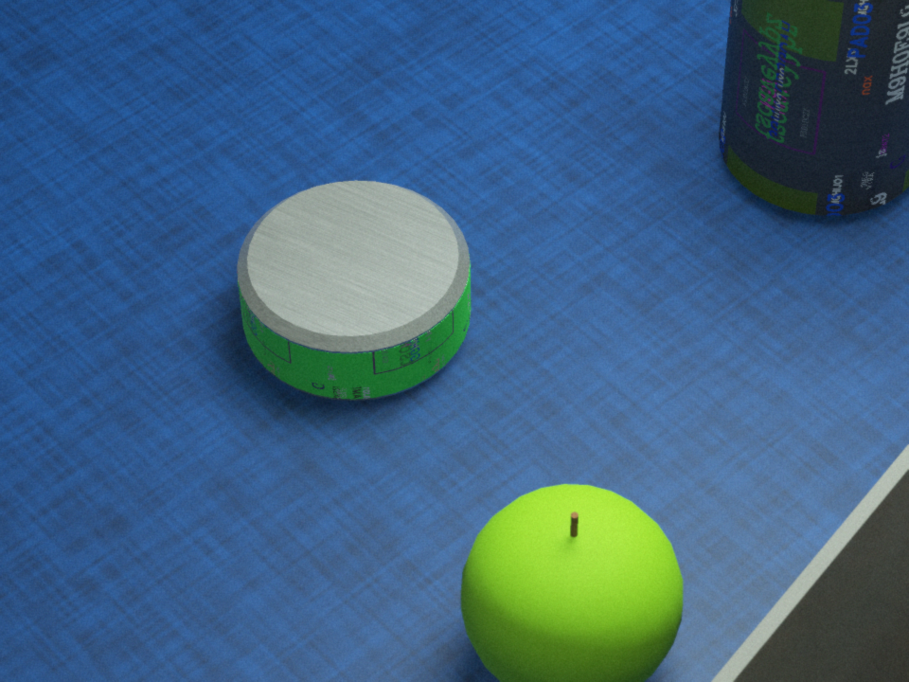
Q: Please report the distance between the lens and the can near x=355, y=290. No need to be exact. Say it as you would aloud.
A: Eighty-nine centimetres
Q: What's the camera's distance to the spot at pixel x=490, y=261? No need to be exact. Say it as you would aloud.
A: Ninety-four centimetres
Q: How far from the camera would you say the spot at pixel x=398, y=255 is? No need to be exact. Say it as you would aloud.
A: Ninety centimetres
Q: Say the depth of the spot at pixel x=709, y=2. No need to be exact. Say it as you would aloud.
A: One hundred four centimetres
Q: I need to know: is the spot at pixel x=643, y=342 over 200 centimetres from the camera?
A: No
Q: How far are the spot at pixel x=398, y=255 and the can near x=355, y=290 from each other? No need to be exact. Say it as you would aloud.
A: Two centimetres
